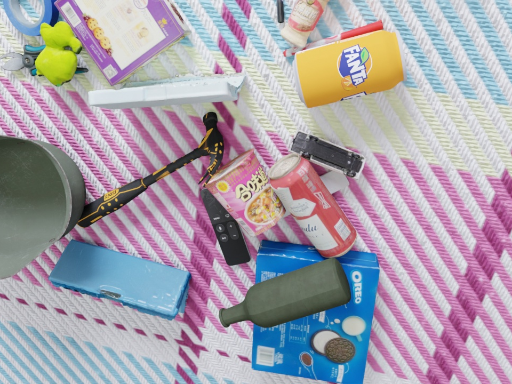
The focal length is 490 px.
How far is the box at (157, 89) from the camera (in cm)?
69.4
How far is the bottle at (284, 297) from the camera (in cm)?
75.7
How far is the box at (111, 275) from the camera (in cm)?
88.5
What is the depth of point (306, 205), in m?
0.706
